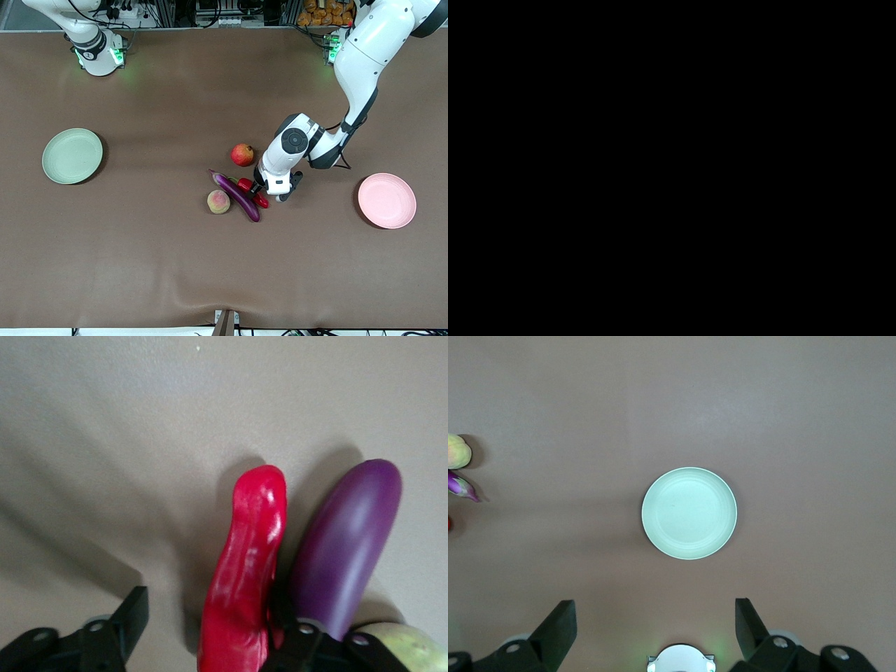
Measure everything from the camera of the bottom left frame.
* **left/right shift for the pepper located at <245, 574>:** right 2 cm
* **the pepper located at <245, 574> up/down offset (gripper frame):** up 3 cm
* **camera range to the pepper located at <245, 574>:** 13 cm
